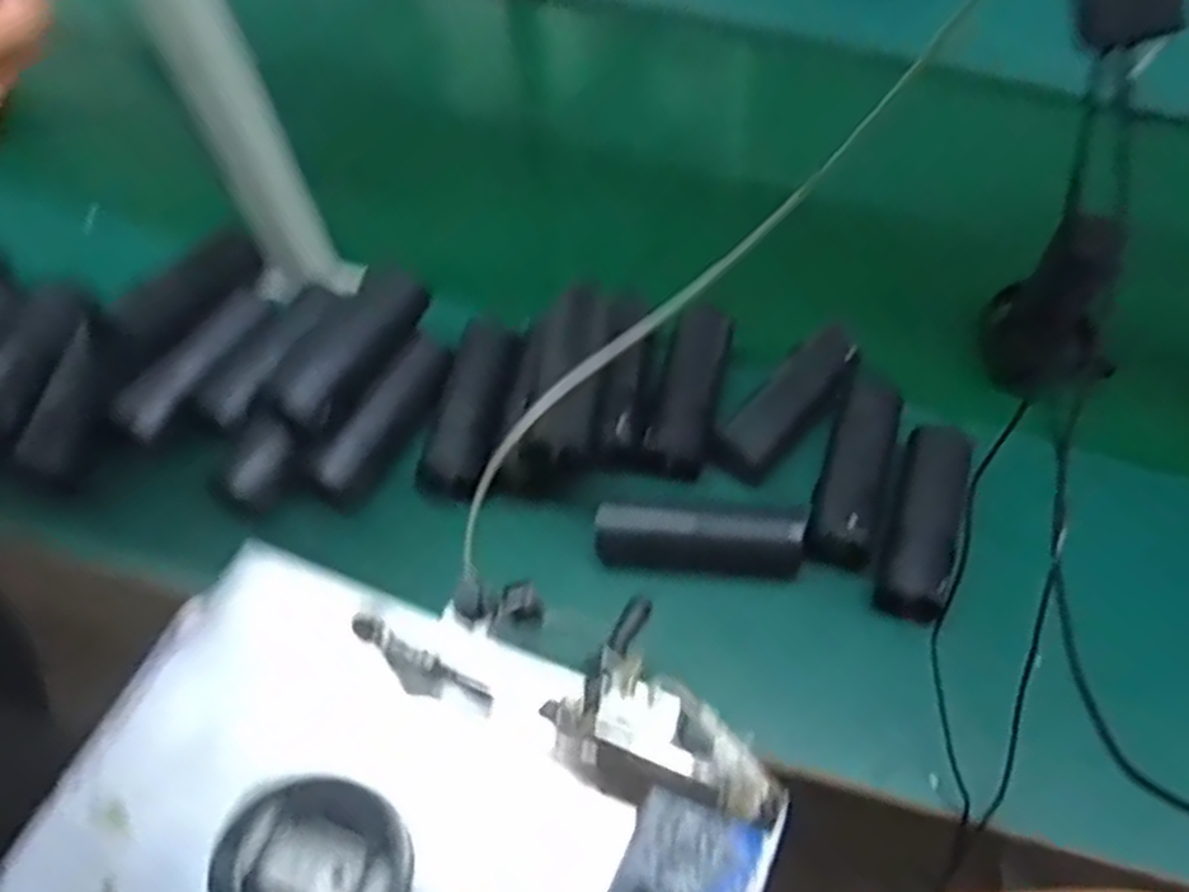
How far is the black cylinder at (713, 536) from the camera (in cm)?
74.6
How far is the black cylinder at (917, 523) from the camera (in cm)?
74.9
